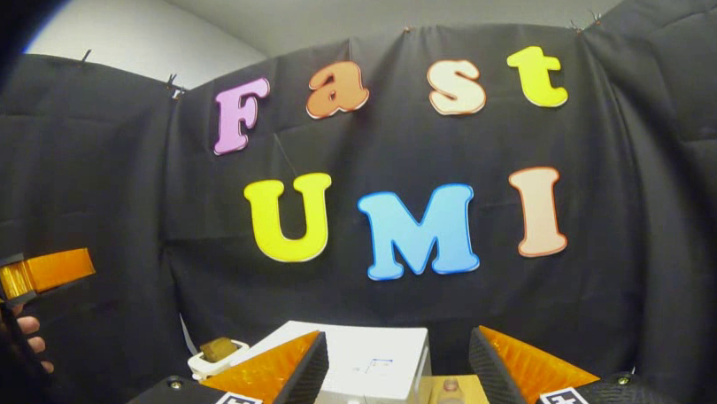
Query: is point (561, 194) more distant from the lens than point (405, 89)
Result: no
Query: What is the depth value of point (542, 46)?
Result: 74.1 centimetres, roughly.
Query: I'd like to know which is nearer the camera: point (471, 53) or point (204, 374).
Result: Going with point (204, 374).
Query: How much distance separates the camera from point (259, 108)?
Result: Its depth is about 101.3 centimetres.
